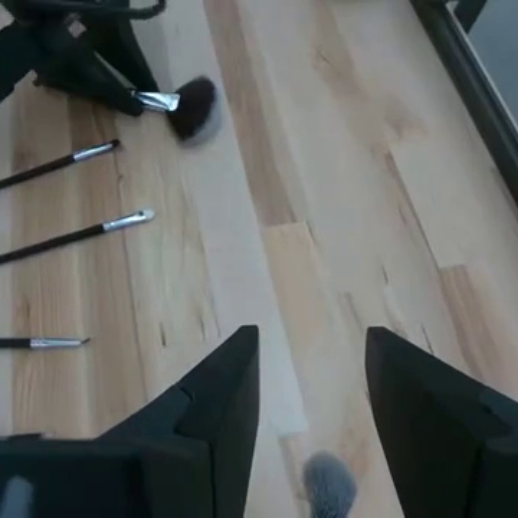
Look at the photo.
> fingertips to the makeup brush at [189, 107], forward component along the tool axis only? (in centimeters)
31.7
> What movement along the gripper's own three axes takes its tips to the thin brush handle at [84, 156]? (in centimeters) Count right and up and forward as positive.
(-15.2, 0.6, 26.4)
> Tell me the horizontal and vertical moves to align the end effector with the makeup brush at [189, 107]. (in centimeters) Count right and up as positive.
(-7.8, 4.0)
